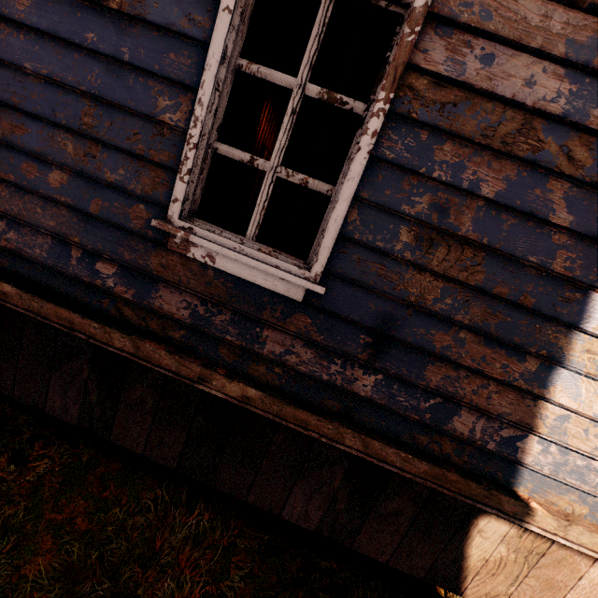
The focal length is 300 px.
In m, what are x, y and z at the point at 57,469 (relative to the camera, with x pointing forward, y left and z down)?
(2.09, 1.69, 1.19)

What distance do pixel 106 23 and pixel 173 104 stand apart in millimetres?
529

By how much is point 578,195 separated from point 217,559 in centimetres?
303

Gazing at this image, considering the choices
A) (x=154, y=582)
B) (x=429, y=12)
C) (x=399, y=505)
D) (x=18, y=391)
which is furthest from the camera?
(x=18, y=391)

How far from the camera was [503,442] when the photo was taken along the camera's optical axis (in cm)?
177

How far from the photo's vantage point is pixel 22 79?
1.71 meters

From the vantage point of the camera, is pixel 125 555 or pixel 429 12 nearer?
pixel 429 12

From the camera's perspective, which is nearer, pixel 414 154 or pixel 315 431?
pixel 414 154

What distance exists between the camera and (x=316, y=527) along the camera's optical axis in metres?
2.23

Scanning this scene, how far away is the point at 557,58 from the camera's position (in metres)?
1.35

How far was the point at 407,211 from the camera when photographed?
61.8 inches

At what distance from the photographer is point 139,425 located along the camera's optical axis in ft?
7.39

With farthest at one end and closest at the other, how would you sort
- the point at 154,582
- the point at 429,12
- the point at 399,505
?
1. the point at 399,505
2. the point at 154,582
3. the point at 429,12

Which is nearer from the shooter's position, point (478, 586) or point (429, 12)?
point (429, 12)

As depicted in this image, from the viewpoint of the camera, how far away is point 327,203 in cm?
179

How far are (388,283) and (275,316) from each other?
0.68 meters

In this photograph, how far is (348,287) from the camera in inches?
67.4

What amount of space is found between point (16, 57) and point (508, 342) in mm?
3166

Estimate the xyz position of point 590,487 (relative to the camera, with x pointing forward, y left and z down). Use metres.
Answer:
(1.75, -1.71, 1.11)

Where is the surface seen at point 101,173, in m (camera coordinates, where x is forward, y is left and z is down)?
(1.75, 1.16, -0.74)

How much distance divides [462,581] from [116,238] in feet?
11.0

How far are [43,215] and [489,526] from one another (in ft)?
11.7

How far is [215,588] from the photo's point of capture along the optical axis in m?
1.87
